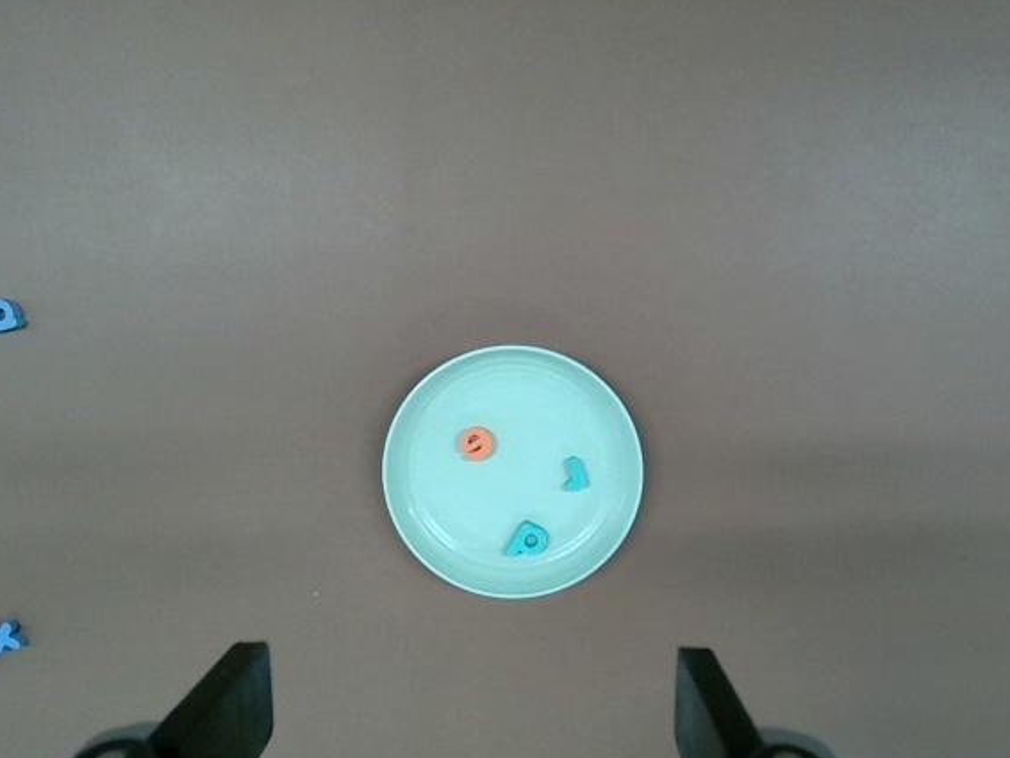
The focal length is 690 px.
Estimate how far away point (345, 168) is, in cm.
51.1
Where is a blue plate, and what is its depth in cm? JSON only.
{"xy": [514, 523], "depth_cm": 55.2}
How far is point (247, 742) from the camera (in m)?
0.137
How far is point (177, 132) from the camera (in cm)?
50.8
